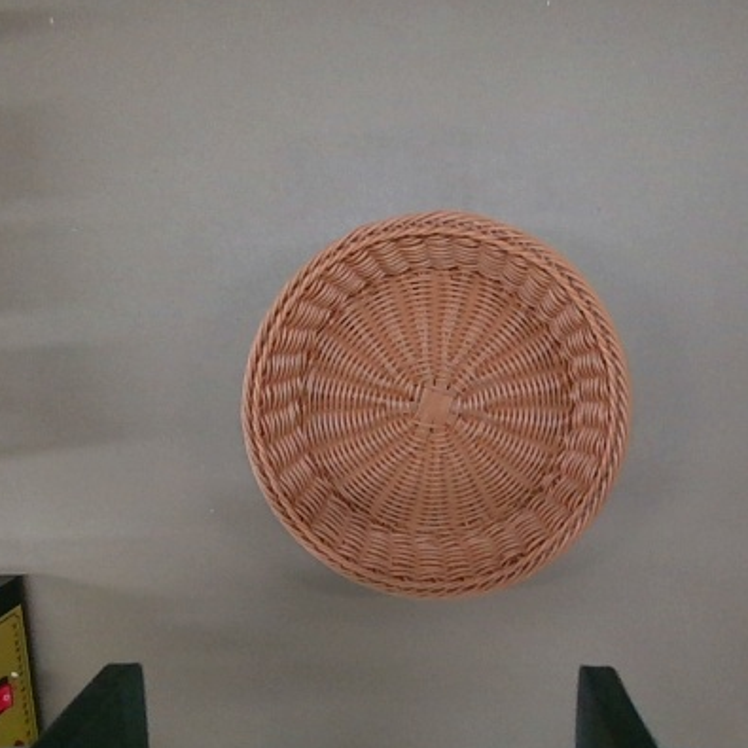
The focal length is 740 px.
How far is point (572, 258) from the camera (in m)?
0.59
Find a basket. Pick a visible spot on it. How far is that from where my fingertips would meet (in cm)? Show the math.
Where the fingertips would meet: pixel (367, 676), depth ≈ 16.3 cm
Basket: pixel (440, 392), depth ≈ 59.5 cm
Ahead = object depth - fingertip depth = 59.5 - 16.3 = 43.2 cm
Right of the fingertips ≈ 2.7 cm
Down from the fingertips ≈ -9.2 cm
Total distance = √(ahead² + right² + down²) = √(43.2² + 2.7² + (-9.2)²) = 44.3 cm
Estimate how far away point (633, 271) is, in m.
0.59
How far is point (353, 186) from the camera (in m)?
0.58
